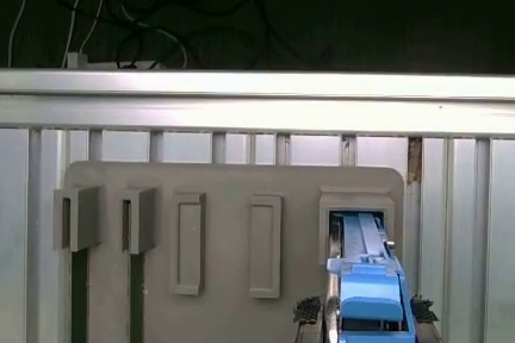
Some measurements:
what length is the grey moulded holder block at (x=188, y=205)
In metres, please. Maybe 0.059 metres.
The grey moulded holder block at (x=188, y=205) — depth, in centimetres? 27.6 centimetres.
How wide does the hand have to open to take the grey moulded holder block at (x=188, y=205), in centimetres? roughly 2.0 centimetres
